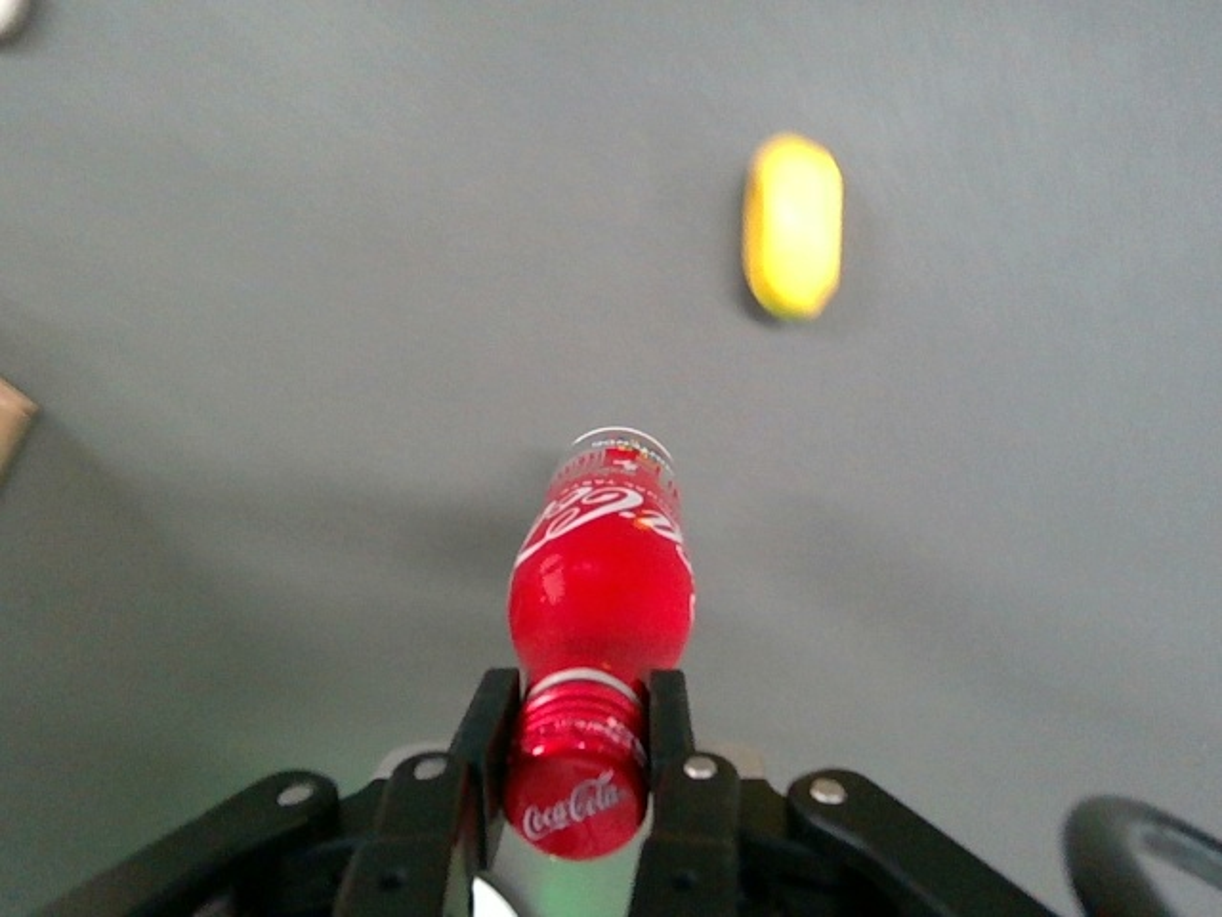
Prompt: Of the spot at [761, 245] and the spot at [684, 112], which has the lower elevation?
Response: the spot at [684, 112]

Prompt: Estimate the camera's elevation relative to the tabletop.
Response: about 41.0 cm

